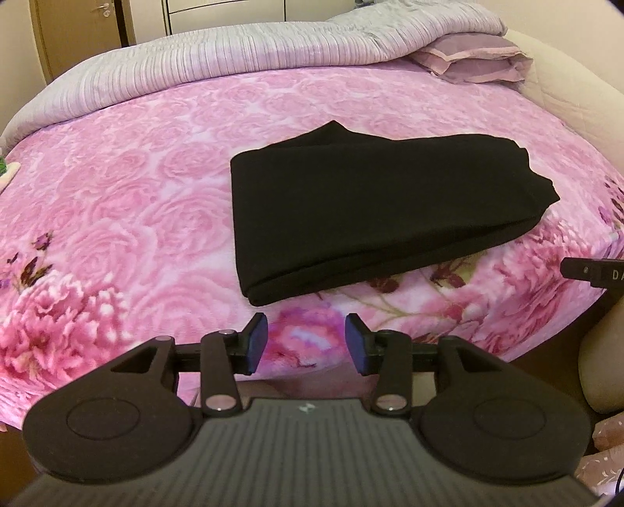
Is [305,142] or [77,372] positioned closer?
[77,372]

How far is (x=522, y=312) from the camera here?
0.314 meters

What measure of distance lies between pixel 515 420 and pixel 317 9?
2625 mm

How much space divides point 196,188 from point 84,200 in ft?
0.680

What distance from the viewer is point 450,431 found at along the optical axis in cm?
4.8

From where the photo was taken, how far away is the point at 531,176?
32.0 centimetres

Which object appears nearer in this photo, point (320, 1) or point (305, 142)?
point (305, 142)

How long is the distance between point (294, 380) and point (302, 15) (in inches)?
99.13

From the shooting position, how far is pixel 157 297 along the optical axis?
0.812 ft

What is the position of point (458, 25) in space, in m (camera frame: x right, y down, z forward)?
(0.532, -0.790, 0.684)

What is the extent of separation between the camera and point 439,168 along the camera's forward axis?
0.323 meters

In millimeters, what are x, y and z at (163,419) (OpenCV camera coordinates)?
(-32, 38, 51)

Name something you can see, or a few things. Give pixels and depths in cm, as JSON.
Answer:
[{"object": "pink rose-print bedspread", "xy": [117, 218], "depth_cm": 32.4}, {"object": "ribbed lilac quilt", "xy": [234, 51], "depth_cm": 70.0}, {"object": "folded black garment", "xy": [374, 211], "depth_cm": 27.5}]

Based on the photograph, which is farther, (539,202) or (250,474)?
(539,202)

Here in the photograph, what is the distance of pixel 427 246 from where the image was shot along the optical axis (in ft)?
0.839

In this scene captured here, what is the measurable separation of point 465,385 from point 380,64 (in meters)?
1.044

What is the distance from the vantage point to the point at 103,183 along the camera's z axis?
388 millimetres

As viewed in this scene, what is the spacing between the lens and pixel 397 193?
29.3 cm
